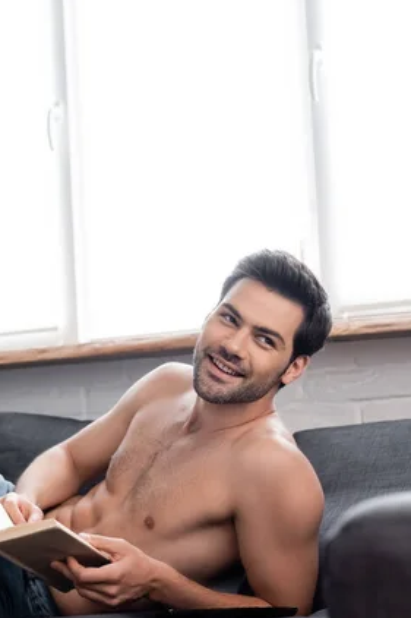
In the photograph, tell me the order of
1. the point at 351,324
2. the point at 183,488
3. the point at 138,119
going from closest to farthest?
the point at 183,488, the point at 351,324, the point at 138,119

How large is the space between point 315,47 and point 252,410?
43.8 inches

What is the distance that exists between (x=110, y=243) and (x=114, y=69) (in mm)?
484

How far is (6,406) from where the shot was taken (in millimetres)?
2914

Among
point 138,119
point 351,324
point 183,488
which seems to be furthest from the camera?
point 138,119

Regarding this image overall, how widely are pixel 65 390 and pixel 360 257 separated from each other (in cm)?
86

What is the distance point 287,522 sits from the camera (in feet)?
5.41

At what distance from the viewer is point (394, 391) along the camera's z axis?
240 centimetres

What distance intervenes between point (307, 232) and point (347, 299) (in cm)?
19

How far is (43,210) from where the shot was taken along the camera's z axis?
3044 millimetres

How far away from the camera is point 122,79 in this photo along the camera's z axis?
9.71 ft

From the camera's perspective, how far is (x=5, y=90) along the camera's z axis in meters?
3.15

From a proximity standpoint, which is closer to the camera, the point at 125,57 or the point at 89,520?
the point at 89,520

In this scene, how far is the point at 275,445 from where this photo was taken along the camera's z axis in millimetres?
1761

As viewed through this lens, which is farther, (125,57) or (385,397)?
(125,57)

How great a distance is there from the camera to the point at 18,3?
10.3 feet

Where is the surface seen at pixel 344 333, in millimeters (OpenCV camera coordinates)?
(304, 53, 2352)

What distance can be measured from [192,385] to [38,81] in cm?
134

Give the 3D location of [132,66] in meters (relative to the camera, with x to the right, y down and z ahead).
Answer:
(-0.20, -0.66, 2.95)

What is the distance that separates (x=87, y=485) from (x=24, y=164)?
1.23 meters

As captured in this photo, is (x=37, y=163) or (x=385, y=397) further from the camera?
(x=37, y=163)

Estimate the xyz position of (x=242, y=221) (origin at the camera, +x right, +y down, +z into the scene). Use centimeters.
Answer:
(9, -22, 274)

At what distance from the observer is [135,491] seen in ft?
6.34
